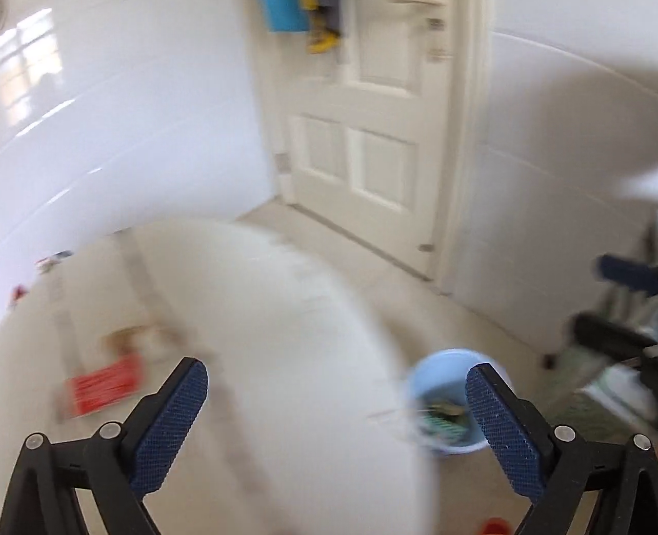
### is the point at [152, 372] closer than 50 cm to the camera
yes

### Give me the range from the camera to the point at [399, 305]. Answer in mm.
roughly 1157 mm

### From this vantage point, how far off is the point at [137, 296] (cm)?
roughly 29.6 cm

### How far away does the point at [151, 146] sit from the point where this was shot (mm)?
roughly 1104 mm

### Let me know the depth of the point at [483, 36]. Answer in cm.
roughly 55.4 cm

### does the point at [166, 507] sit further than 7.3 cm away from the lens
yes

